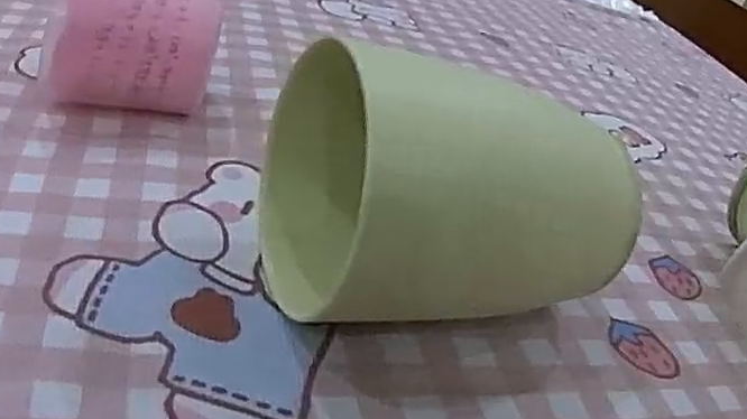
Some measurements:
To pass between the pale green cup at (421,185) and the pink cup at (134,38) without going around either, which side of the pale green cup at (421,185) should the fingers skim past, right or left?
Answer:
left
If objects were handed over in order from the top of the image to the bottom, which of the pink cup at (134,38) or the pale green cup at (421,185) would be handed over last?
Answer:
the pale green cup
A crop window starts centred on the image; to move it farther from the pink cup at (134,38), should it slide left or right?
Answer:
right
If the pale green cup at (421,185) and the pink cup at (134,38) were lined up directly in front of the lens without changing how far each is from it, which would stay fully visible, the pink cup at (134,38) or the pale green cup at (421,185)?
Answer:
the pale green cup
